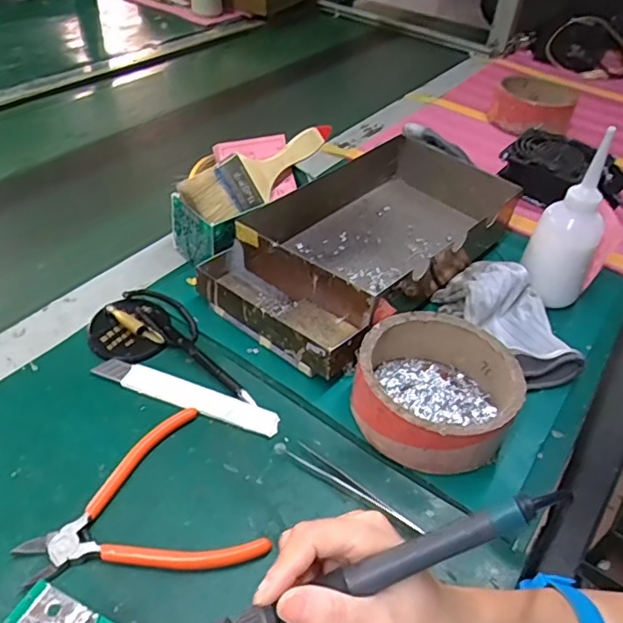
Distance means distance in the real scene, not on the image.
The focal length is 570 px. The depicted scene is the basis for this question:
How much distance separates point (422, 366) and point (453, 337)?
0.038 meters

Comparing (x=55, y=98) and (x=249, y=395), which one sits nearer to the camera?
(x=249, y=395)

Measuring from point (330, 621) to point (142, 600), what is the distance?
15.3 centimetres

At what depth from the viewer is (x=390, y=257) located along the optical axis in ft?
1.960

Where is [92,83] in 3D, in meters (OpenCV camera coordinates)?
(-0.347, -0.361, 0.895)

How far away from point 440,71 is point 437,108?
0.162 m

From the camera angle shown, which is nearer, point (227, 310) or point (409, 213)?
point (227, 310)

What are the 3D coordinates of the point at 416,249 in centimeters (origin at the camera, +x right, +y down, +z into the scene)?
(11.3, -6.6, 60.7)

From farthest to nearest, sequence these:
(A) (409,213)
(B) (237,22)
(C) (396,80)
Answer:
1. (B) (237,22)
2. (C) (396,80)
3. (A) (409,213)

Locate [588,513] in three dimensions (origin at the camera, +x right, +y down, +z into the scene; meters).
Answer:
(0.646, 0.470, 1.318)

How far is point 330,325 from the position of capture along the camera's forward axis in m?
0.478

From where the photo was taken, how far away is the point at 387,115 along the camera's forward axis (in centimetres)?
85.1

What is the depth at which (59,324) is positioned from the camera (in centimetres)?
49.6

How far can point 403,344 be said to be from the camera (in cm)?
49.1

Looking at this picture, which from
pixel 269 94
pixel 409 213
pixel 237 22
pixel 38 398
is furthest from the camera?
pixel 237 22

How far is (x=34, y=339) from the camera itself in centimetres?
48.1

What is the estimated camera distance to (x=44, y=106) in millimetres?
802

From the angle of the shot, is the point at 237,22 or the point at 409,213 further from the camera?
the point at 237,22

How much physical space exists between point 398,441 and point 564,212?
274 mm

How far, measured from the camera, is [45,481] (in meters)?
0.390

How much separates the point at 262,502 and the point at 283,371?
116 mm

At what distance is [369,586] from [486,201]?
48.9cm

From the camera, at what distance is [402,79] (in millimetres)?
1039
